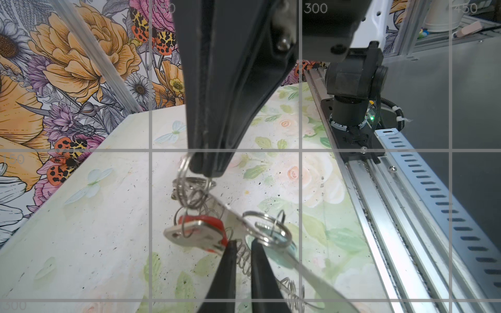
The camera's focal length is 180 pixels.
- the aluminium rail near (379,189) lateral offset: right 22.0 centimetres
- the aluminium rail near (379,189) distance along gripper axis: 16.1 centimetres
